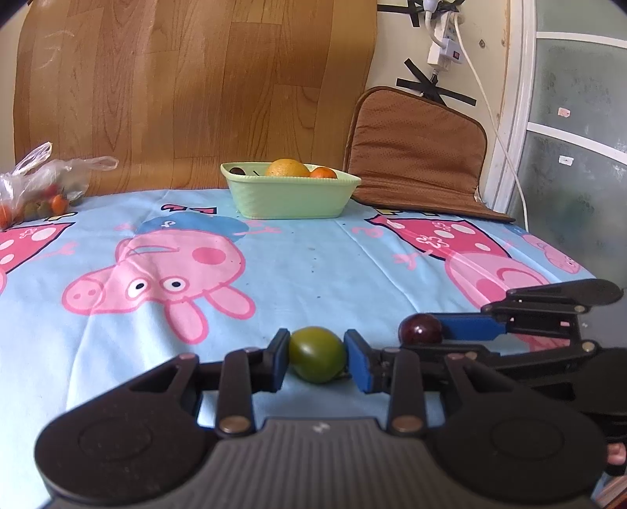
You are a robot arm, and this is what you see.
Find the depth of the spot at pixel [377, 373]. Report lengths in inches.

~4.2 inches

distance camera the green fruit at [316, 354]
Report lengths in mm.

~139 millimeters

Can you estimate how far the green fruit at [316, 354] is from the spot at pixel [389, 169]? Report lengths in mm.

~529 millimeters

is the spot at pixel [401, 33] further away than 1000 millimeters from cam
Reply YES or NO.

NO

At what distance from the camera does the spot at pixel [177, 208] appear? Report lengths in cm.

~34.3 centimeters

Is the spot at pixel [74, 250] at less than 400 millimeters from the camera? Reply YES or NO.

YES

